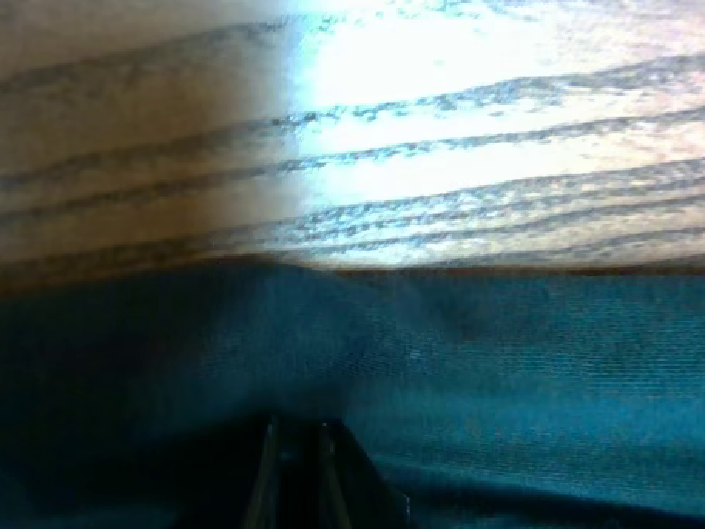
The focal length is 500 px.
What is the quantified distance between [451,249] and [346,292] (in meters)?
0.022

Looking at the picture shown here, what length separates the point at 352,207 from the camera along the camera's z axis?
90 mm

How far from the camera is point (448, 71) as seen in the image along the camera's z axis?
3.43 inches

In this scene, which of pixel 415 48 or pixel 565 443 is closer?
pixel 415 48

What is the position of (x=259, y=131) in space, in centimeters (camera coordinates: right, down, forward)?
(-1.5, -2.2, 8.2)

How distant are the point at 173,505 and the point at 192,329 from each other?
36mm

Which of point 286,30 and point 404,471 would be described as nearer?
point 286,30

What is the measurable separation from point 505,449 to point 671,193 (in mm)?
61

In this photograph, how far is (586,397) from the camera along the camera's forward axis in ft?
0.348

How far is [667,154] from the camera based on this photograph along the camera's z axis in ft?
0.339

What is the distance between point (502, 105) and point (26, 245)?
0.278 ft

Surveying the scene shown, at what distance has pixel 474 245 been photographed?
98 mm

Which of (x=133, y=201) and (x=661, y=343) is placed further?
(x=661, y=343)

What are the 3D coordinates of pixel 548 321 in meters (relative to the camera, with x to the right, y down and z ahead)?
(0.038, 0.011, 0.102)

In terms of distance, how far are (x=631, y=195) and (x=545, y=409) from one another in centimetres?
4.6

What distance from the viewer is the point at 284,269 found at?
0.292 feet

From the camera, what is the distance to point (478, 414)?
102mm

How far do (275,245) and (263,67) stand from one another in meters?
0.030

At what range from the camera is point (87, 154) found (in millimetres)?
76

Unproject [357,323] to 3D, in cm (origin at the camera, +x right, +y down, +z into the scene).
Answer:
(0.1, 1.1, 9.2)

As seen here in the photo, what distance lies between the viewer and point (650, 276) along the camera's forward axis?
4.33 inches
